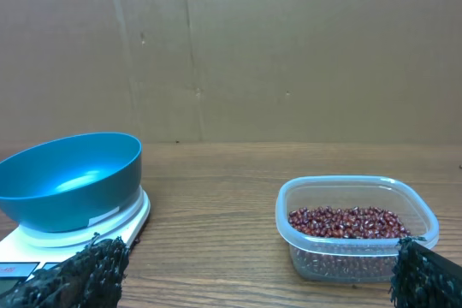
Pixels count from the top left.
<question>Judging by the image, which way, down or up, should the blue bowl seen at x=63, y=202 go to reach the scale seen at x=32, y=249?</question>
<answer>down</answer>
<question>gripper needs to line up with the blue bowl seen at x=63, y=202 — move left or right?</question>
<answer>left</answer>
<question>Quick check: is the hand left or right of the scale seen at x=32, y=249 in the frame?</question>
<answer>right</answer>
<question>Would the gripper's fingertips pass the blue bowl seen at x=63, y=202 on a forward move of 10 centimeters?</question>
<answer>no</answer>
